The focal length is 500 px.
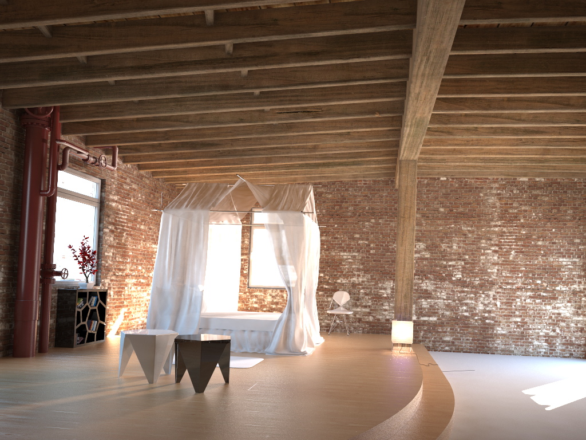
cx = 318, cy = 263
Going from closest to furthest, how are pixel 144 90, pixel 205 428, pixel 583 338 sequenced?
pixel 205 428
pixel 144 90
pixel 583 338

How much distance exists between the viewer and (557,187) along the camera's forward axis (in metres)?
10.5

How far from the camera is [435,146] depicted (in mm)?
8444

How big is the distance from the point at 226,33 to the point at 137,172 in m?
5.64

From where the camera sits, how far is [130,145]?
848 centimetres

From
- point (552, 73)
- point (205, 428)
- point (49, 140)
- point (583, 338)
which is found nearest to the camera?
point (205, 428)

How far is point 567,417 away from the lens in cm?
550

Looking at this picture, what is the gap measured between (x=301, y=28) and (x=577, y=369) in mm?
7485

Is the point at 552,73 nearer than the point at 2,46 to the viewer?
No

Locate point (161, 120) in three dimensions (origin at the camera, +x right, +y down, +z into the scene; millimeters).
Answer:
(-2245, -2043, 7186)

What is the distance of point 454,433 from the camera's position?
474 centimetres

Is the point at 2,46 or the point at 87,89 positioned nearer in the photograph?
the point at 2,46

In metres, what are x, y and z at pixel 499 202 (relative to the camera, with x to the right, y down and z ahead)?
(3.81, -1.29, 10.62)

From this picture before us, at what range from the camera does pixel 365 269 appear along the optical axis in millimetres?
10895

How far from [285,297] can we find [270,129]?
4.45 meters

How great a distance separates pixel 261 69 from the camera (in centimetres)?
582

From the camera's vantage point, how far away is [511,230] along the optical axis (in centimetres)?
1056

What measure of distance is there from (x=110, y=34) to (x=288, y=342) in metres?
4.48

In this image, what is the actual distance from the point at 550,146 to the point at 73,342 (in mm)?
7971

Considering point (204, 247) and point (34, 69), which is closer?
point (34, 69)

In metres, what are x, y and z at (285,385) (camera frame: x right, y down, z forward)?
(-0.33, 1.25, 5.21)

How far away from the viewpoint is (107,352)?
23.0 ft

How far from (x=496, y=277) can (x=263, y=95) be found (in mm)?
6524
